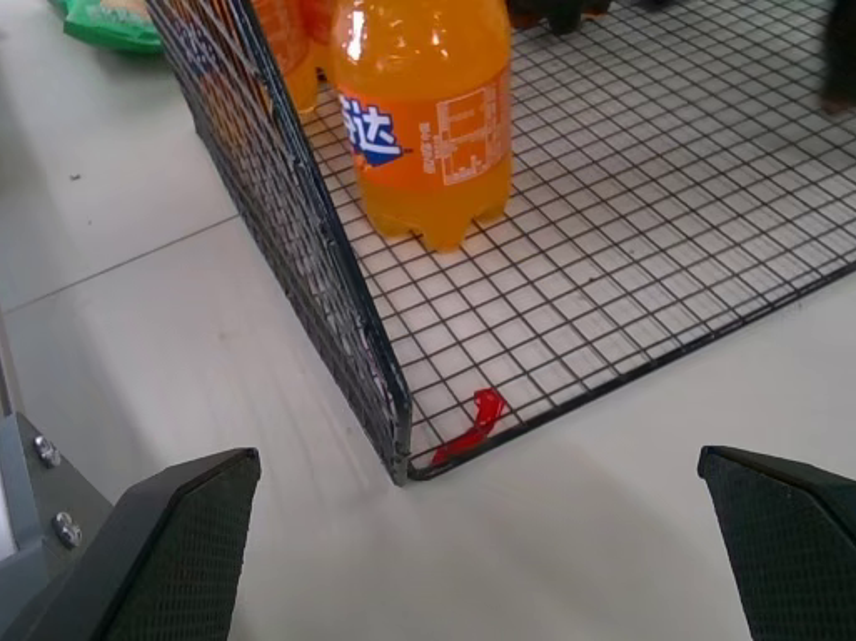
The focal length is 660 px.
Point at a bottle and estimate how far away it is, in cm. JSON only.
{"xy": [417, 65], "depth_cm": 20.6}
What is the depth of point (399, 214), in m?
0.25
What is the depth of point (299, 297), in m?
0.23
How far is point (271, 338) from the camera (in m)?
0.25
